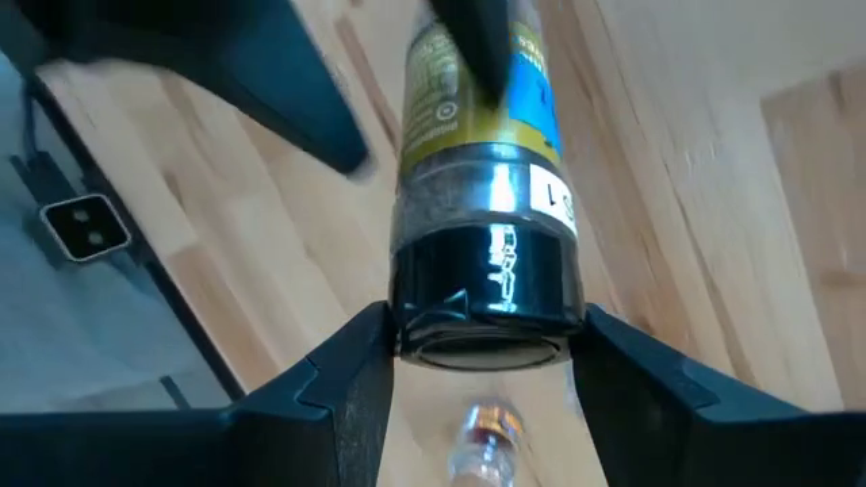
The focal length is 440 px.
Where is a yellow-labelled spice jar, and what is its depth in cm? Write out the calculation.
Position in the image: (482, 176)
Opposite edges: (396, 202), (568, 185)
Size in pixels = sqrt((568 - 396)^2 + (202 - 185)^2) = 173 px
True size: about 4.0 cm
Depth = focal length * true size / size in pixels = 440 * 4.0 / 173 = 10.2 cm
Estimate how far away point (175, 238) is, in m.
0.337
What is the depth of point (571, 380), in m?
0.275
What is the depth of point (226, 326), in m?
0.355
